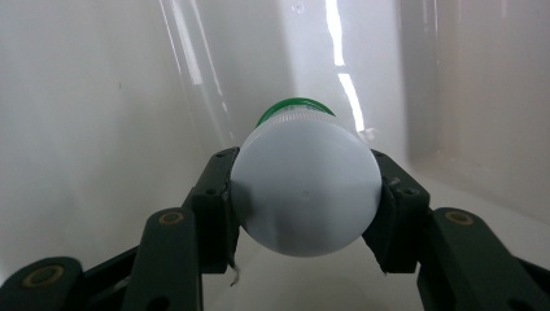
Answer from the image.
[INFO] sensor-to-point at column 243, row 30 distance: 6.3 inches.
[INFO] the white bottle at column 306, row 188 range from camera: 3.2 inches.
[INFO] lens-to-point at column 215, row 228 distance: 3.0 inches.
[INFO] point-to-point distance the point at column 490, row 101–the white bottle at column 306, row 188: 6.1 inches.
[INFO] Euclidean distance the point at column 243, row 30 to the point at column 295, row 250: 5.0 inches.
[INFO] the point at column 157, row 57 distance to camera: 6.4 inches.
[INFO] the point at column 501, row 97 camera depth: 6.6 inches.
